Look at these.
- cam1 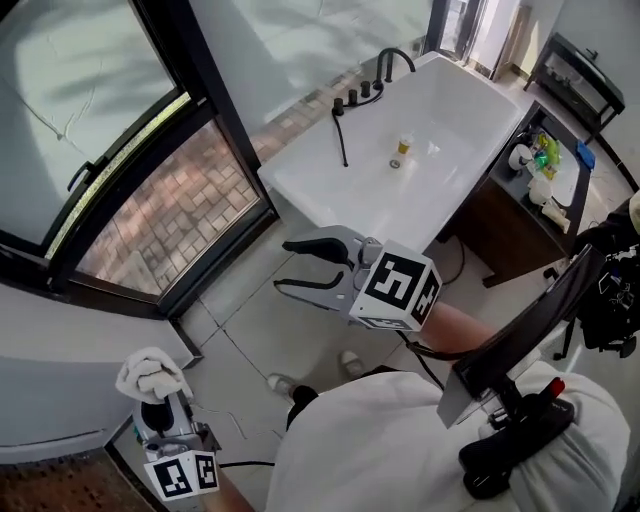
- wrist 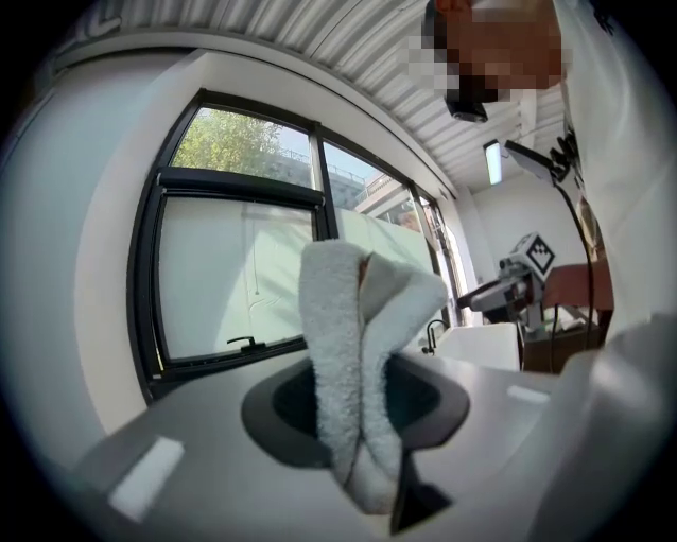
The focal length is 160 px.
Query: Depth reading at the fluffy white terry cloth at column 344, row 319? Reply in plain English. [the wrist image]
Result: The range from the camera to the fluffy white terry cloth at column 344, row 319 is 6 cm.
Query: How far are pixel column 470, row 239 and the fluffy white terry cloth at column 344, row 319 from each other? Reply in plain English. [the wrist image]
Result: Going straight from pixel column 470, row 239 to the fluffy white terry cloth at column 344, row 319 covers 332 cm.
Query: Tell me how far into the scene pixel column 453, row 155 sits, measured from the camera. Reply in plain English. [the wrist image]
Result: Relative to the camera, pixel column 453, row 155 sits at a depth of 168 cm.
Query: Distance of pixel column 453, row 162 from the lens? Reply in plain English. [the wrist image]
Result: Pixel column 453, row 162 has a depth from the camera of 182 cm.
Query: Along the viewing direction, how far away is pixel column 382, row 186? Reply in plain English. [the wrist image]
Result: Pixel column 382, row 186 sits 160 cm from the camera.
